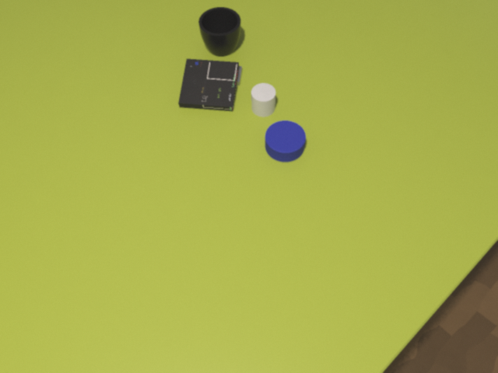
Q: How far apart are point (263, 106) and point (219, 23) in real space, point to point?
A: 0.171 m
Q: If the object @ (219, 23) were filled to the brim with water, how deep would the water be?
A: 0.046 m
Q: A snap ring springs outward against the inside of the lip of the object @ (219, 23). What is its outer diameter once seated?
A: 0.051 m
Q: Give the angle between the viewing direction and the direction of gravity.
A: 32 degrees
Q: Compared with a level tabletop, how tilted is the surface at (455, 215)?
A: 0 degrees
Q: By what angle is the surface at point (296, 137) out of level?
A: 0 degrees
